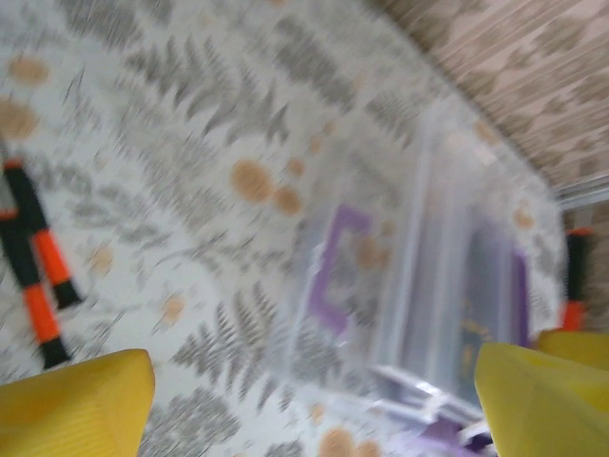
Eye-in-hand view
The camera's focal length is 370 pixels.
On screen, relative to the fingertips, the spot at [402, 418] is lower.
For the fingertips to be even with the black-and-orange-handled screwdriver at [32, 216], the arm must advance 130mm.
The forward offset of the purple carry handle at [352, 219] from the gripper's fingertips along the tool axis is 300mm.
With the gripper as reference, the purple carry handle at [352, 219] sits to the right.
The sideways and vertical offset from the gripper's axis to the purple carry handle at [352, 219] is 46mm right and 95mm down.
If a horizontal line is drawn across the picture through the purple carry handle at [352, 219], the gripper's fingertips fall below it.
